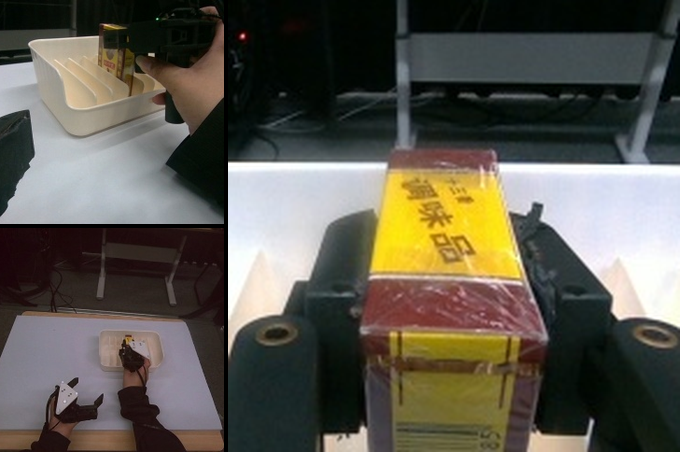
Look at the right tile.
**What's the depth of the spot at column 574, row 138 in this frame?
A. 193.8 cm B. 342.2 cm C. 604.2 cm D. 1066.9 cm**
A

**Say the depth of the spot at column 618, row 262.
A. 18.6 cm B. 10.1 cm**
A

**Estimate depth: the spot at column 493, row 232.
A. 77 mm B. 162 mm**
A

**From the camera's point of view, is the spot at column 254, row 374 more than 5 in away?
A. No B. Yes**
A

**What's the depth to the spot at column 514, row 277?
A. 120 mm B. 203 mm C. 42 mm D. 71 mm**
D

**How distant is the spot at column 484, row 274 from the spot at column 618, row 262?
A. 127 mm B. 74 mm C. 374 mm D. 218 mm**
A

